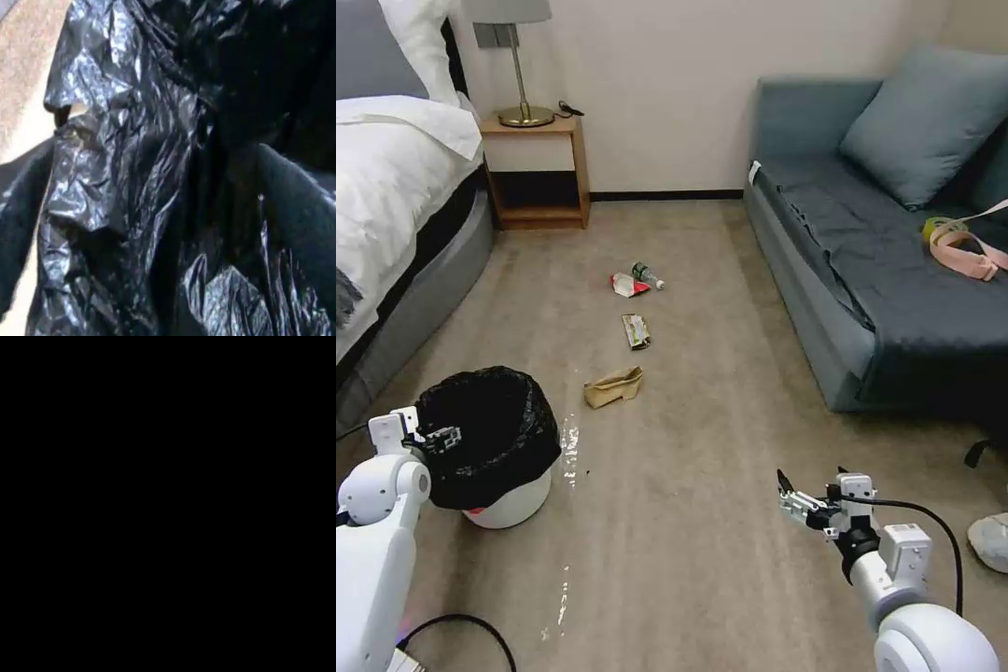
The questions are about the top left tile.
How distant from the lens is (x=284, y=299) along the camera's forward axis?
0.305 metres

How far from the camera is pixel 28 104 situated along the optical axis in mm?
396

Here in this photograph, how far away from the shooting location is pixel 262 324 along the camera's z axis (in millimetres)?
298

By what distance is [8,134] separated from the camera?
0.377m

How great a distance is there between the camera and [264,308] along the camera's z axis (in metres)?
0.306

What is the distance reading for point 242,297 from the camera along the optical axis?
306mm

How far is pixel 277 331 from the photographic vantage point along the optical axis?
297 millimetres

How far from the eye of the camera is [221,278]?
30.9 cm
